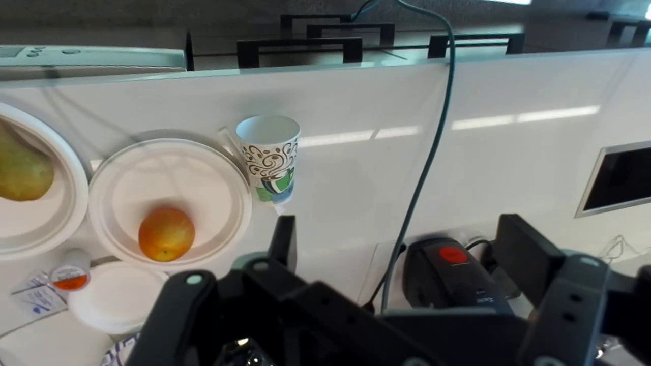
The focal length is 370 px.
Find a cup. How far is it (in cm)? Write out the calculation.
Location: (267, 133)
Edge pixels: (259, 199), (269, 116)
Size in pixels = sqrt((269 - 259)^2 + (199 - 116)^2) = 84 px
Physical size ≈ 12.1 cm
Depth = focal length * physical size / size in pixels = 370 * 12.1 / 84 = 53.3 cm
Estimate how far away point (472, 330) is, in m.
0.090
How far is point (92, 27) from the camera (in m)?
1.202
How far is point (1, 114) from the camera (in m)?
0.433
